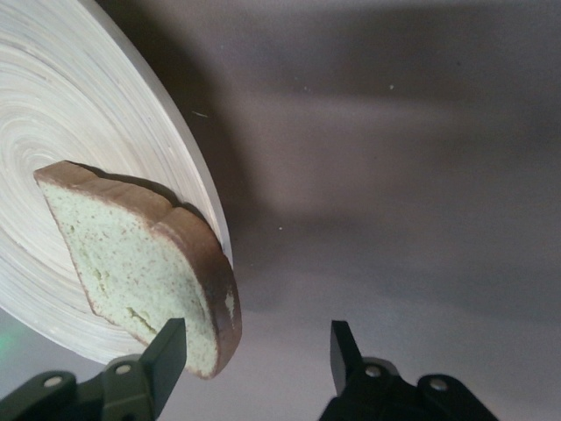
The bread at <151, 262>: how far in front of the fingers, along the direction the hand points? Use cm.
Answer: That'd be 0.7cm.
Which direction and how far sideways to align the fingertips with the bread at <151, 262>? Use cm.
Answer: Close to 5.4cm to the left.
